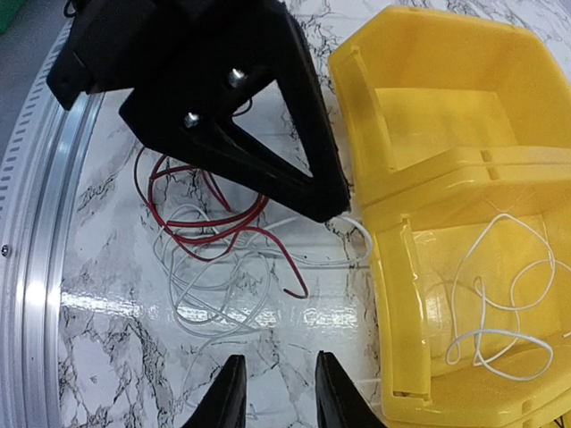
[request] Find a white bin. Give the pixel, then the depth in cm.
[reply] not visible
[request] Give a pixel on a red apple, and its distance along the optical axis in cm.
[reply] red apple not visible
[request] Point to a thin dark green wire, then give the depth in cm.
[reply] not in frame
